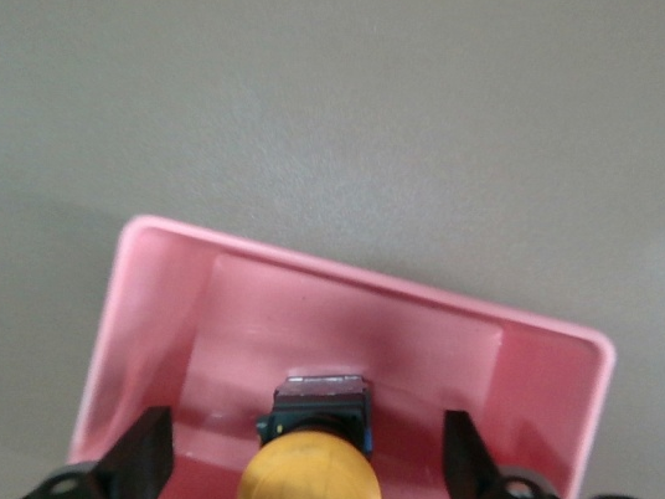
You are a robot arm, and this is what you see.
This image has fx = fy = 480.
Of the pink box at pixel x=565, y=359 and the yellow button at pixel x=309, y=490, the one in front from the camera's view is the yellow button.
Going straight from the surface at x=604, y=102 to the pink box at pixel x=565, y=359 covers 5 in.
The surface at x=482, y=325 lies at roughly 8 in from the camera.
